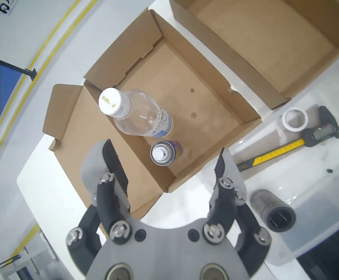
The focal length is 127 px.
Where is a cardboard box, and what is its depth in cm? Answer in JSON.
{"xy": [185, 79], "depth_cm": 29.4}
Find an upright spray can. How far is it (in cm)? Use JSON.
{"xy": [162, 157], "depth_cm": 19.8}
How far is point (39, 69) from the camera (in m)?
1.576
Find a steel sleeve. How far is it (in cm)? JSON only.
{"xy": [273, 210], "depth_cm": 19.5}
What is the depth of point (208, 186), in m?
0.289
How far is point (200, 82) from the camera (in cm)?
28.5
